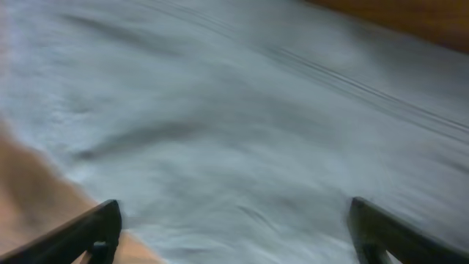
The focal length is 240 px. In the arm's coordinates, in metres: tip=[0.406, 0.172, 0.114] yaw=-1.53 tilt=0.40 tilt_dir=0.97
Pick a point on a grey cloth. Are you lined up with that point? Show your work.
Grey cloth: at (229, 113)
Going straight down, the gripper lands at: (278, 144)
Gap right in the picture ~ -0.047 m
Gap up in the picture ~ 0.026 m
Picture right, in the arm's axes = (cos(yaw), sin(yaw)) = (cos(-1.53), sin(-1.53)) = (0.041, -0.999)
Picture up, in the arm's axes = (-sin(yaw), cos(yaw)) = (0.999, 0.041)
Move = gap right * picture right + gap up * picture up = -0.047 * (0.041, -0.999) + 0.026 * (0.999, 0.041) = (0.024, 0.048) m
New position = tip + move = (0.406, 0.172) + (0.024, 0.048) = (0.430, 0.220) m
Distance to move = sqrt(0.024**2 + 0.048**2) = 0.054 m
Lined up (within 0.02 m)? 0.054 >= 0.02, so no
